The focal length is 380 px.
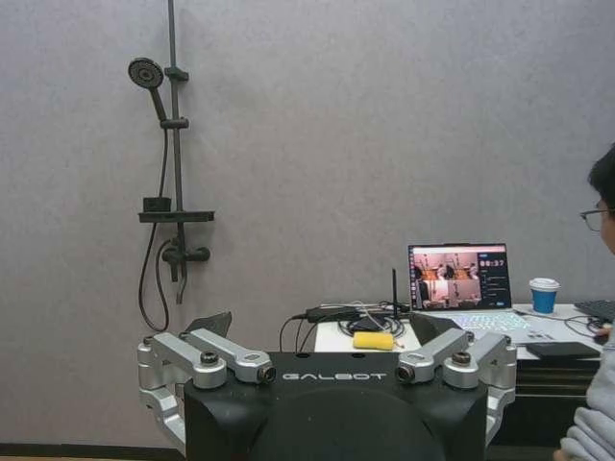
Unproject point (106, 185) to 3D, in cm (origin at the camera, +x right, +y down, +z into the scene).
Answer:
(-80.8, -19.3, 152.3)

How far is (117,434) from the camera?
1636mm

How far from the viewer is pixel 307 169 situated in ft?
4.745

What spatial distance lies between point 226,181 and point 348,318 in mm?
705

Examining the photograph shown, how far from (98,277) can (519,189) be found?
1707 millimetres

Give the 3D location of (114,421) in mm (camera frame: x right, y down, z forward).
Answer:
(-830, 825, 1630)

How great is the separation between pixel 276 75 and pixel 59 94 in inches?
34.97

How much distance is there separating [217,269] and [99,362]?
68.0 centimetres

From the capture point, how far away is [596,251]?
1.385 meters

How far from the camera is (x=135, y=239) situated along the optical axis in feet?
5.037

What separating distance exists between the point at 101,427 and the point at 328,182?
1.456 metres

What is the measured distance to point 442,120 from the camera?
4.541 ft

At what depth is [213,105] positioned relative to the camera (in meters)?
1.450

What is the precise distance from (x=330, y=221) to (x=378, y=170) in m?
0.265

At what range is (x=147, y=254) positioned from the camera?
152.5cm

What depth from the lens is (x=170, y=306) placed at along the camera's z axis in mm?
1552

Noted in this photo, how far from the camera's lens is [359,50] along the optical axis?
138.1cm

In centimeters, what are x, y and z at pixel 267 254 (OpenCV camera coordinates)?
(-14.5, 8.7, 149.5)
